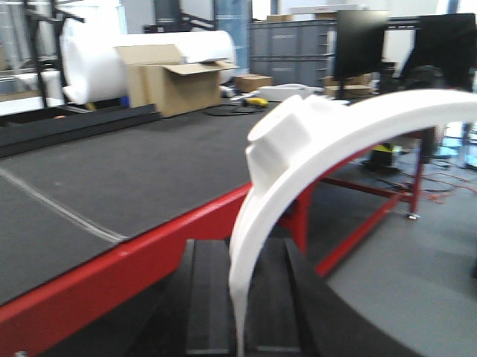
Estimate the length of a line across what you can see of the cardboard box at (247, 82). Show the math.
Physical span ≈ 24.3 cm
Edge pixels: (234, 82), (272, 82)
Apparent span = 272 − 234 = 38 px
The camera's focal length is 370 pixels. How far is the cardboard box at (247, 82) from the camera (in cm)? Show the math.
Distance from the camera = focal length × physical span / apparent span = 370 × 24.3 / 38 = 236.6 cm
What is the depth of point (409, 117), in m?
0.09
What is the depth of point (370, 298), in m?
1.63
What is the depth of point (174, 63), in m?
2.04
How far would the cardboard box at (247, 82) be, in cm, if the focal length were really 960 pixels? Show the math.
Distance from the camera = focal length × physical span / apparent span = 960 × 24.3 / 38 = 613.9 cm
